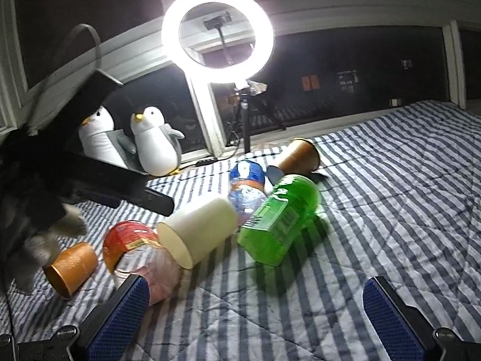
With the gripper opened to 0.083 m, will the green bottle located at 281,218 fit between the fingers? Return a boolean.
true
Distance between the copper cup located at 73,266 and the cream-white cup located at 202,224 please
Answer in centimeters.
22.5 cm
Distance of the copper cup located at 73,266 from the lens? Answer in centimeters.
33.1 cm
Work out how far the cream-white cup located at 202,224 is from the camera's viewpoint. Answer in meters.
0.334 m
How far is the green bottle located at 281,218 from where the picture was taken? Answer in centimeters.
30.5 cm
